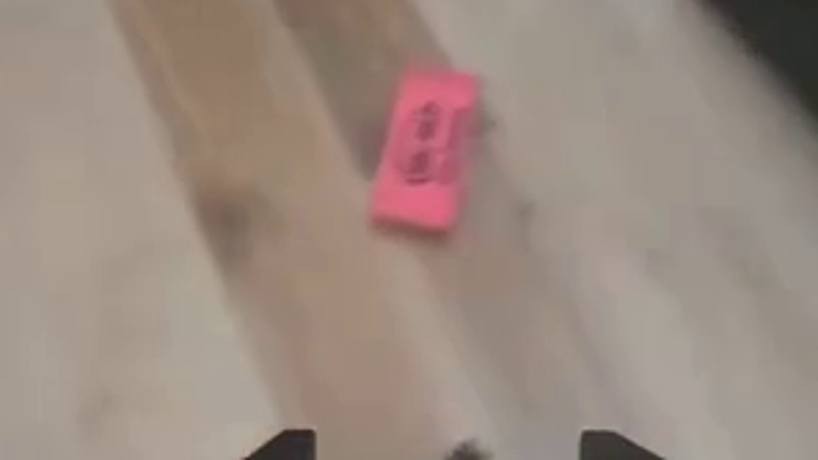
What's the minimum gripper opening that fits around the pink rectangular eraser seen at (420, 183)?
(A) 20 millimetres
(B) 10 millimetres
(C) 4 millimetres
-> (A) 20 millimetres
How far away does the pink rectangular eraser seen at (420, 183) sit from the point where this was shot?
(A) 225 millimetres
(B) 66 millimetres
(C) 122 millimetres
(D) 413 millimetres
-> (A) 225 millimetres
